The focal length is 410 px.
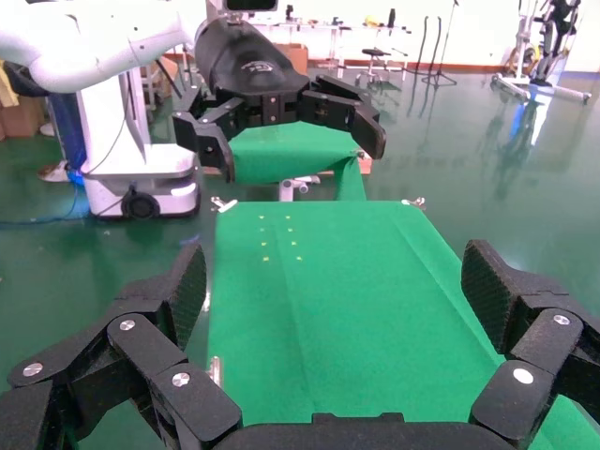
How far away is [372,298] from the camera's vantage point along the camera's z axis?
2.633 feet

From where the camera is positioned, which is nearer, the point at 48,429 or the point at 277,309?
the point at 48,429

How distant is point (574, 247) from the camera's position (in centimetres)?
186.5

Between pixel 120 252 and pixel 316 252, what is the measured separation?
1101mm

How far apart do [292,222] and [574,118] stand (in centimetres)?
347.0

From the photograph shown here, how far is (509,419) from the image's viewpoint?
70 mm

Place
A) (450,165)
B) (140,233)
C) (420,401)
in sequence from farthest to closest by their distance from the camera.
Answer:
(450,165) → (140,233) → (420,401)

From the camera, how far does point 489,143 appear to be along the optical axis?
292.2 centimetres

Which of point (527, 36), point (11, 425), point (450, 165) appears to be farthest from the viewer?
point (527, 36)

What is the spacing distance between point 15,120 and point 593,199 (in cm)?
359.1

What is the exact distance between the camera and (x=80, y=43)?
1.672 feet

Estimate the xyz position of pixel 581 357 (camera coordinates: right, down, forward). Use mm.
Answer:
(66, 31, 94)

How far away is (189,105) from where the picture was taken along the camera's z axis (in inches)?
11.01

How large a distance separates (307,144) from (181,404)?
1.452 metres

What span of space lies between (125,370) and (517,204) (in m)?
2.439

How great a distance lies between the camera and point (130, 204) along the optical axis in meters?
1.897

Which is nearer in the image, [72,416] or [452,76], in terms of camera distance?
[72,416]

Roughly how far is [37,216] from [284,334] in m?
1.736

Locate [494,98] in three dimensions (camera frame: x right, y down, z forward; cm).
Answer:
(187.7, -121.6, 389.4)

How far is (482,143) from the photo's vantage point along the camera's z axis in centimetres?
292.2

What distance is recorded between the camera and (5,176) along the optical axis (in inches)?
90.85

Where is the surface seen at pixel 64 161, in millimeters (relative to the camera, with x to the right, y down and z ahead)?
(-1384, -372, 2423)

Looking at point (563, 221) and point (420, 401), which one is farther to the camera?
point (563, 221)
